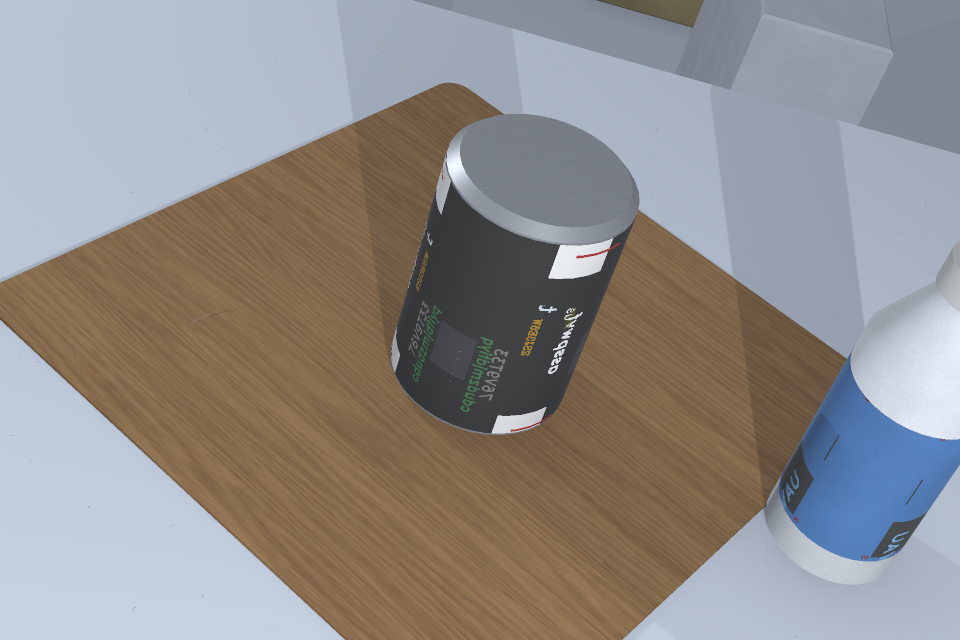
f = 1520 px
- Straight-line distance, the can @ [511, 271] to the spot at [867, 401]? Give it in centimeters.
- It comes to 13.6 cm.
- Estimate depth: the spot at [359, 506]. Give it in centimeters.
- Close to 56.7 cm.
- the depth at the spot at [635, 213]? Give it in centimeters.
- The depth is 56.0 cm.
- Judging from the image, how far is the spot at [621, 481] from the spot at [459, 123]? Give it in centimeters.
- They're about 23.3 cm apart.
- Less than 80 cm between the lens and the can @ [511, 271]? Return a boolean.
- True
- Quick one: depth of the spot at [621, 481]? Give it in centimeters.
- 60.9 cm or so.
